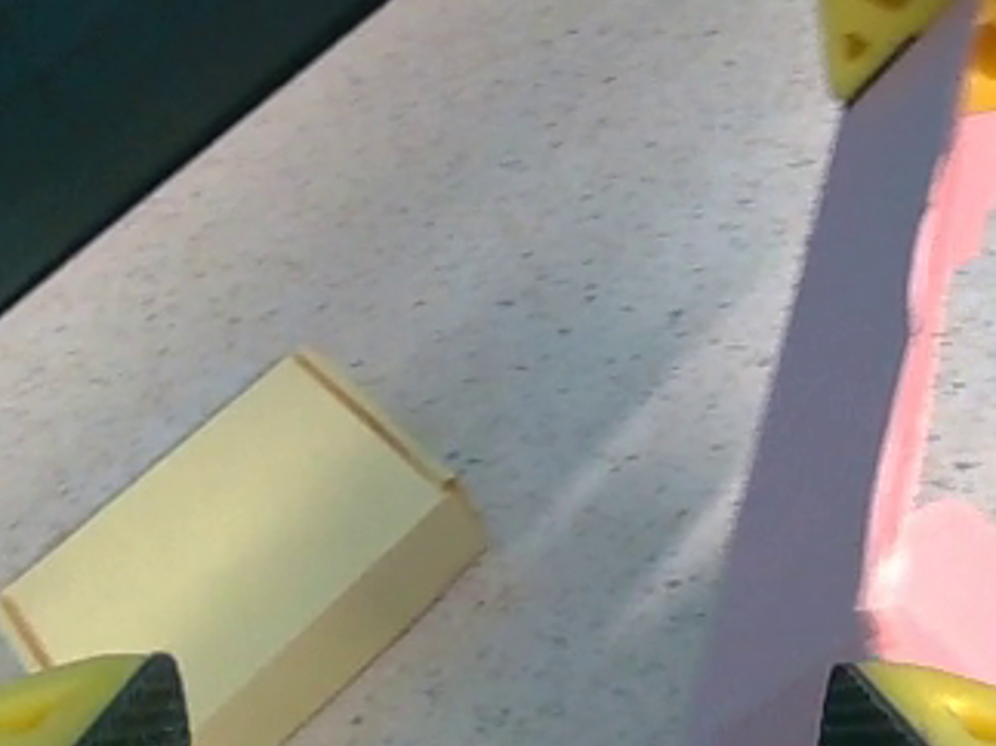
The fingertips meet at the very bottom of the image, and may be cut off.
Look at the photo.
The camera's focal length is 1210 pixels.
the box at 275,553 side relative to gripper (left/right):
left
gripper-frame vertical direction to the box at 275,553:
down
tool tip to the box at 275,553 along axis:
267 millimeters
